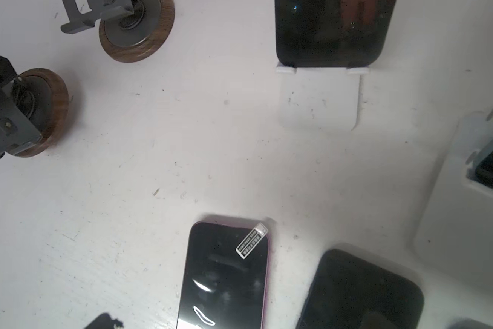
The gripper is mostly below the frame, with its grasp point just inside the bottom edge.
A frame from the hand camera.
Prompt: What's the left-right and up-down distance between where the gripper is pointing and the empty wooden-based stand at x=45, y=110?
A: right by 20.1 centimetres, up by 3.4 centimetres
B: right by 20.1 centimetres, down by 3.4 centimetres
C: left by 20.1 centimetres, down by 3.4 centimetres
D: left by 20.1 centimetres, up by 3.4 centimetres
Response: D

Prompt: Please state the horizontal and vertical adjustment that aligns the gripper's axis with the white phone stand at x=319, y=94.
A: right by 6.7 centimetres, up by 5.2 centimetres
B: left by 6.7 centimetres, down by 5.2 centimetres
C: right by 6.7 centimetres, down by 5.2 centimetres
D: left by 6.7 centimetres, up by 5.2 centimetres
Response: A

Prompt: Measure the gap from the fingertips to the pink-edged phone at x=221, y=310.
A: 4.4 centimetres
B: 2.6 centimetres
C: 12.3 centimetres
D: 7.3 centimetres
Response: C

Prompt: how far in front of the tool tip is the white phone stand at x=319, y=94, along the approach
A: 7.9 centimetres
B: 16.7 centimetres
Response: B

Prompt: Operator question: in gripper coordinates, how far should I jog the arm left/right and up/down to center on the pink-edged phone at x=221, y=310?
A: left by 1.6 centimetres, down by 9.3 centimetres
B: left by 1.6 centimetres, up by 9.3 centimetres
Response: A

